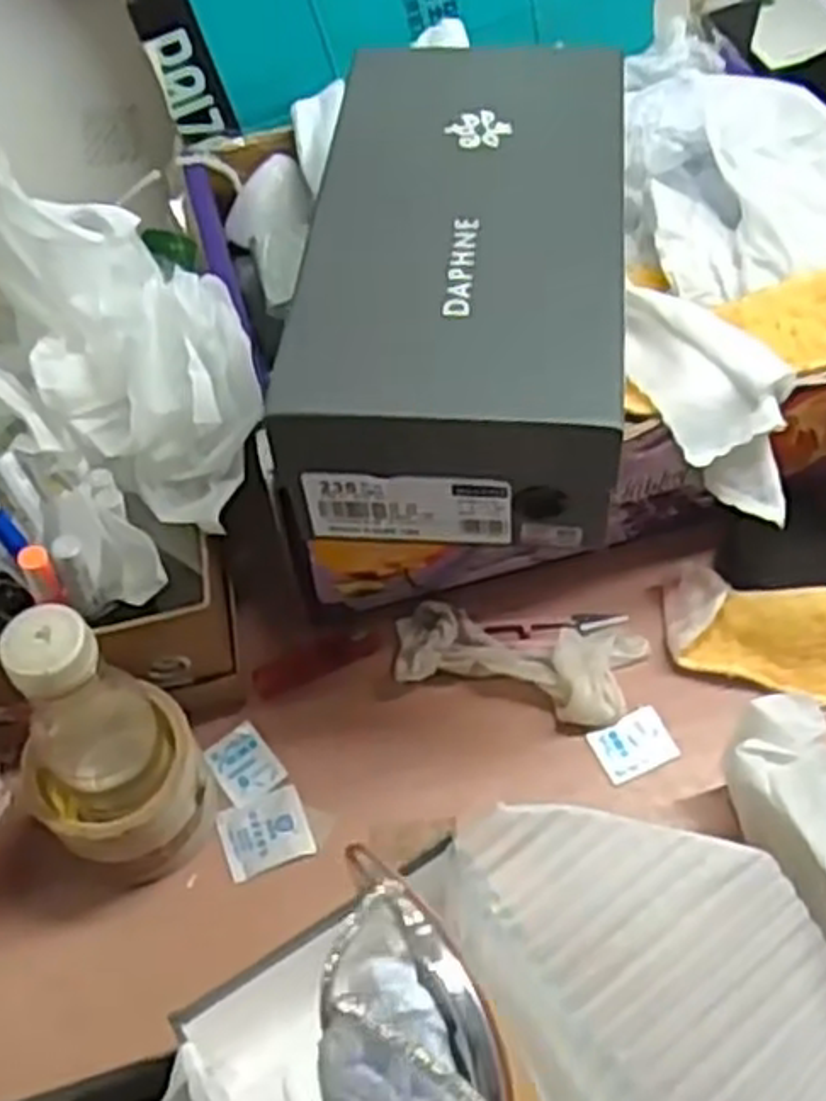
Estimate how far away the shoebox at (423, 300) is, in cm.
60.1
